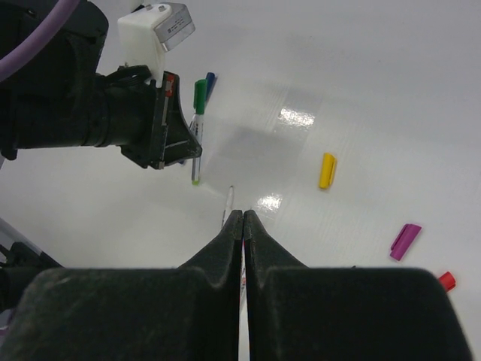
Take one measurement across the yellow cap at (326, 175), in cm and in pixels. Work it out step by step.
Physical span ≈ 4.1 cm
Endpoints: (324, 189), (331, 154)
Apparent span = √((331 - 324)² + (189 - 154)²) = 36 px
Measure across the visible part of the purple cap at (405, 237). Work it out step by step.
Physical span ≈ 4.0 cm
Endpoints: (392, 257), (414, 225)
Apparent span = √((414 - 392)² + (257 - 225)²) = 39 px
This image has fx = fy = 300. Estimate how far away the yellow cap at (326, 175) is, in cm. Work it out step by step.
Distance = focal length · physical span / apparent span = 300 · 4.1 / 36 = 34.2 cm
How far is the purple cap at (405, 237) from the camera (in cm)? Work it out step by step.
Distance = focal length · physical span / apparent span = 300 · 4.0 / 39 = 30.8 cm
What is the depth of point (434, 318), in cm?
3.1
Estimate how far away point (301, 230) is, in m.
0.35
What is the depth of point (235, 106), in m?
0.42
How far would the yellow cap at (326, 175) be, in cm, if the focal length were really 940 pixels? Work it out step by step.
Distance = focal length · physical span / apparent span = 940 · 4.1 / 36 = 107.1 cm
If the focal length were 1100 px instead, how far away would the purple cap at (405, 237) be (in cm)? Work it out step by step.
Distance = focal length · physical span / apparent span = 1100 · 4.0 / 39 = 112.8 cm
